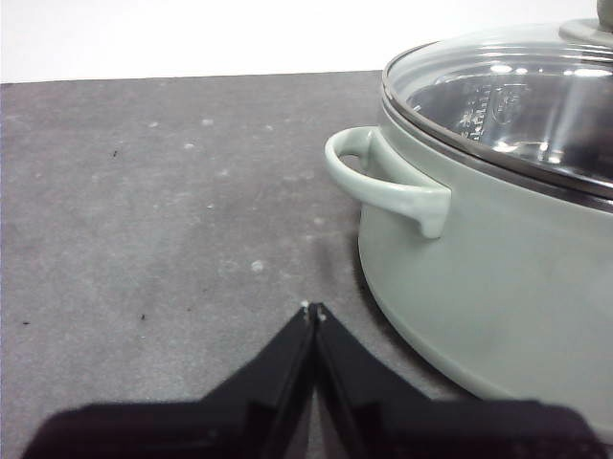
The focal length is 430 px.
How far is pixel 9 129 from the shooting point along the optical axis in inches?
20.85

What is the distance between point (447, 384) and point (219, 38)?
2.092 feet

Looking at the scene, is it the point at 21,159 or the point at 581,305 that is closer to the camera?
the point at 581,305

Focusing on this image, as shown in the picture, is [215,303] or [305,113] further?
[305,113]

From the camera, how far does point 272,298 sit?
0.983 feet

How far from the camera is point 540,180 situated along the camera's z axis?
0.153 meters

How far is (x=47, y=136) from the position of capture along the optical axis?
1.690 feet

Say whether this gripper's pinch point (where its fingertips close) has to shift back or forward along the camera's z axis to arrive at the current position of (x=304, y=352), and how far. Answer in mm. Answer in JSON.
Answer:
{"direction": "back", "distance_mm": 29}

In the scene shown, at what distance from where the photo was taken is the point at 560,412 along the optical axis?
5.6cm

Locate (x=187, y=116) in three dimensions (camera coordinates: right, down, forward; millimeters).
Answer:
(-166, -150, 572)

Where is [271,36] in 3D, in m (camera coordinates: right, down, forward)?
(-0.068, -0.313, 0.706)

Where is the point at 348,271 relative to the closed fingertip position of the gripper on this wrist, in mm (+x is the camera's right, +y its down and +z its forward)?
(26, 4, 191)

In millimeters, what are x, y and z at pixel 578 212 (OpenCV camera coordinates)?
(89, -6, 148)

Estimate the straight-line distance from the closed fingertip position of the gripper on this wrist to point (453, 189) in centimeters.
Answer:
8.4

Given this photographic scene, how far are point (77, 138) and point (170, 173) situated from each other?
156 mm

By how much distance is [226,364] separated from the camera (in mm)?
256

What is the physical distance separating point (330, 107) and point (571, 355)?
490 millimetres

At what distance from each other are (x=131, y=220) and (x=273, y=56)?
0.455 m

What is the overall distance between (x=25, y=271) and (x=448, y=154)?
1.009 feet

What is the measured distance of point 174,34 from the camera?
0.682 metres

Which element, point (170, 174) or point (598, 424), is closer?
point (598, 424)

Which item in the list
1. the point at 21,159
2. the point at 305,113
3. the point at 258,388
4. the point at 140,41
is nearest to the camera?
the point at 258,388

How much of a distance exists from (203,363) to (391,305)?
11.5 cm

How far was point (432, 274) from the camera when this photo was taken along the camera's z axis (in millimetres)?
202

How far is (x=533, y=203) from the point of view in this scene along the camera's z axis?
0.510 ft

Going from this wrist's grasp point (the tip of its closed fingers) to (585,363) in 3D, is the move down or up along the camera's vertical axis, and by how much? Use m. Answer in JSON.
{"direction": "down", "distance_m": 0.025}

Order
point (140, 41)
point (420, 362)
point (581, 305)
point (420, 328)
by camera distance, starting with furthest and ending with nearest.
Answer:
point (140, 41) > point (420, 362) > point (420, 328) > point (581, 305)
